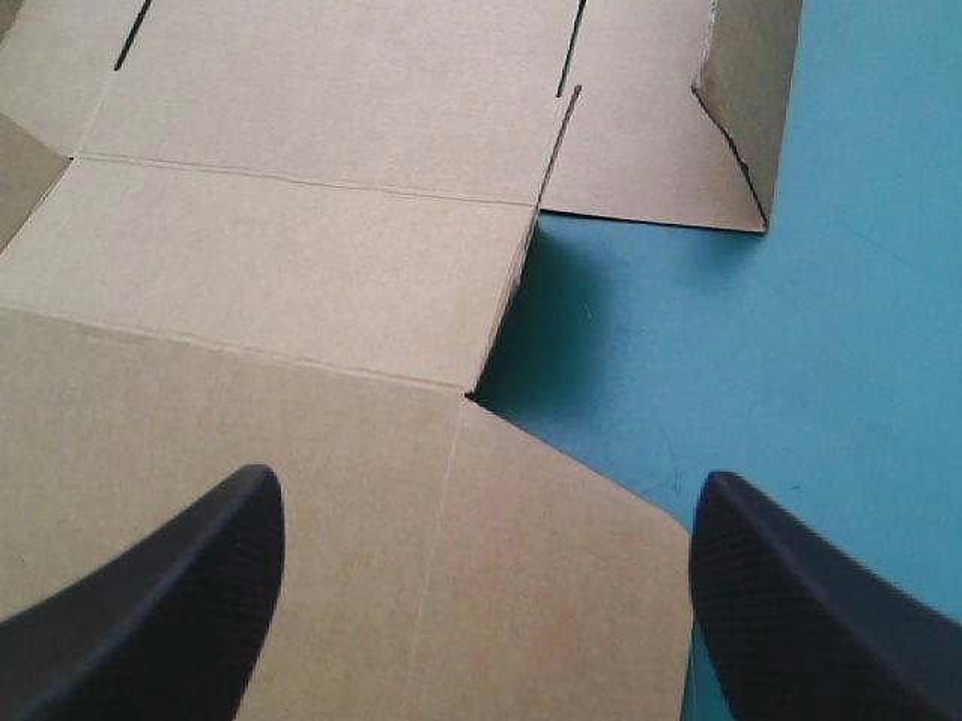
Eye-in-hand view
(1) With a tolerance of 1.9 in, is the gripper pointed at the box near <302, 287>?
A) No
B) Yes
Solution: A
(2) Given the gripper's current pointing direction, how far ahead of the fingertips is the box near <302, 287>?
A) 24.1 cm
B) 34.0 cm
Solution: A
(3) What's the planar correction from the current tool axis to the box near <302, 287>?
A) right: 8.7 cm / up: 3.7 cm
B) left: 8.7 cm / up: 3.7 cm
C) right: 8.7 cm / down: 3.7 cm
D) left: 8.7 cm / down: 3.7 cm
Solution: D
